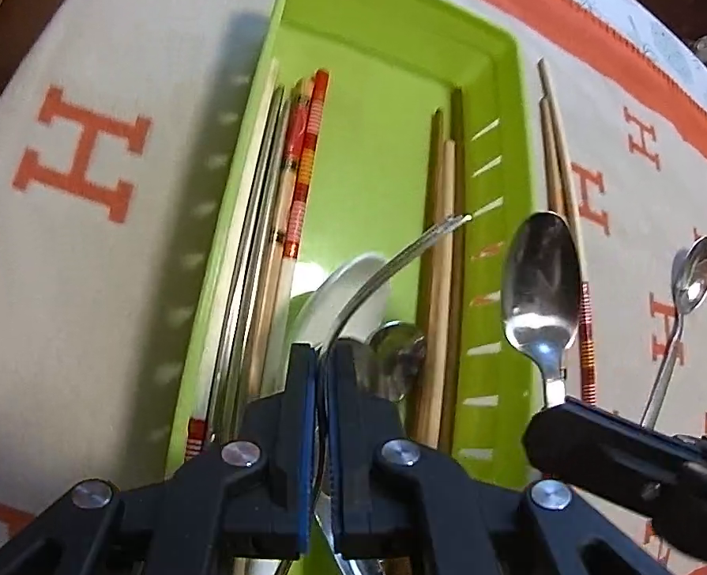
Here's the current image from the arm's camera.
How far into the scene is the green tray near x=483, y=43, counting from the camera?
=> 209 mm from the camera.
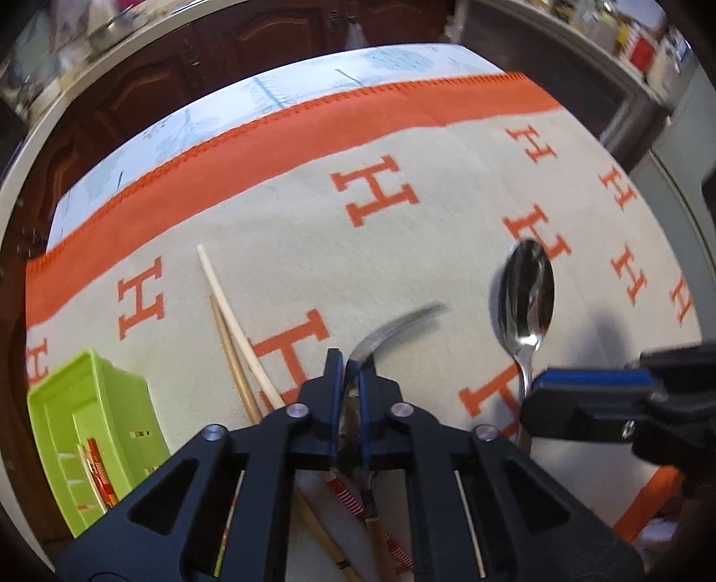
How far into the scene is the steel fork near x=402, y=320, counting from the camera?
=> 136 mm from the camera.
